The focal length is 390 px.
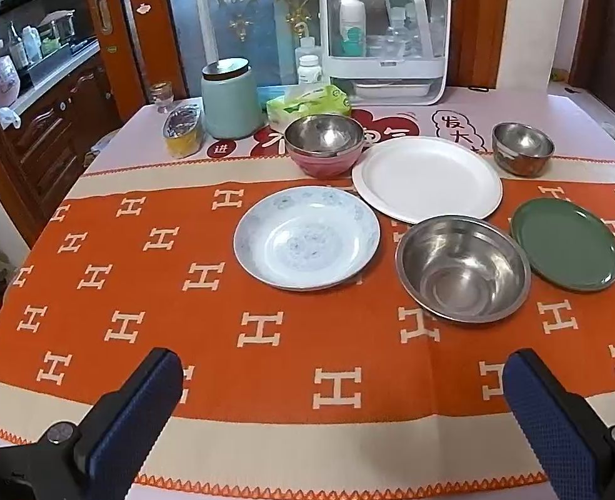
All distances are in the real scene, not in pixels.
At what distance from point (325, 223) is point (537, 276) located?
28.6 centimetres

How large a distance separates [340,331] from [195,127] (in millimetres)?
477

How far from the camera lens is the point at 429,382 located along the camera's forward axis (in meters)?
0.347

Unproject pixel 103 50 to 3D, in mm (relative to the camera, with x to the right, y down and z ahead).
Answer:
(-552, -520, 816)

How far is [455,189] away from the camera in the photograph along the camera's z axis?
544 millimetres

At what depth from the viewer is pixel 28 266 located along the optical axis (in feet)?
1.681

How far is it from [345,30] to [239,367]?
0.638 meters

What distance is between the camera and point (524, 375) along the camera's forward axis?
0.299 ft

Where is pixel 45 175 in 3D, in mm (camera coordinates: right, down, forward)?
(-1127, -306, 1350)

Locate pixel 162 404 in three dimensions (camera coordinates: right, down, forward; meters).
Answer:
(-0.042, 0.043, 0.097)

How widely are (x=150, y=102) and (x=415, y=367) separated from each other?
94.1cm

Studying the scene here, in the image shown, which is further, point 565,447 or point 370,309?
point 370,309

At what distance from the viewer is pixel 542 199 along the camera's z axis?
19.26 inches

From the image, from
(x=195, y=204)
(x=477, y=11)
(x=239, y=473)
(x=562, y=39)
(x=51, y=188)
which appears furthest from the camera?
(x=562, y=39)

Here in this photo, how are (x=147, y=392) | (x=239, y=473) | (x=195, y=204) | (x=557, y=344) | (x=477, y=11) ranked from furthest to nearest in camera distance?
(x=477, y=11)
(x=195, y=204)
(x=557, y=344)
(x=239, y=473)
(x=147, y=392)

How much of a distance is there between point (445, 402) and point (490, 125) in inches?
22.98

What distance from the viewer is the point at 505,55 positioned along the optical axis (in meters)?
0.760

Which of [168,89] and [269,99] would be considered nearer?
[269,99]

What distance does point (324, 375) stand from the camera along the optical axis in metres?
0.365

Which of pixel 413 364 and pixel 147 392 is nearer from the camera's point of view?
pixel 147 392

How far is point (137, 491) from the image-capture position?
28.8cm

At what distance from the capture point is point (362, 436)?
31.8cm

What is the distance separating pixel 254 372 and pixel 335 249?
0.601ft
